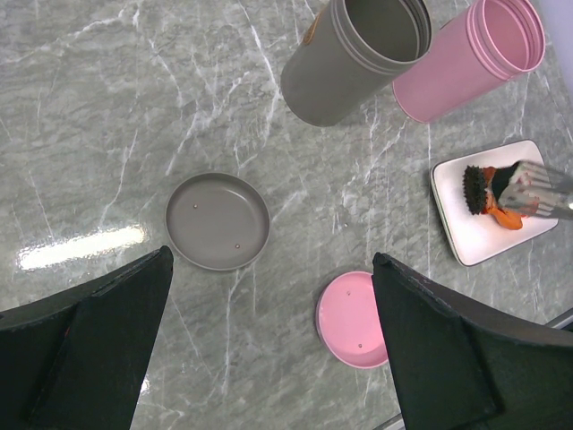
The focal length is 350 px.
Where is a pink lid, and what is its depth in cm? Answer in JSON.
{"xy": [349, 317], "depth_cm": 43.4}
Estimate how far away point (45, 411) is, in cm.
7.5
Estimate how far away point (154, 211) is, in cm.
37.6
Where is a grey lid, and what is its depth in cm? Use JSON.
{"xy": [217, 221], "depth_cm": 39.3}
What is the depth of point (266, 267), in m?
0.413
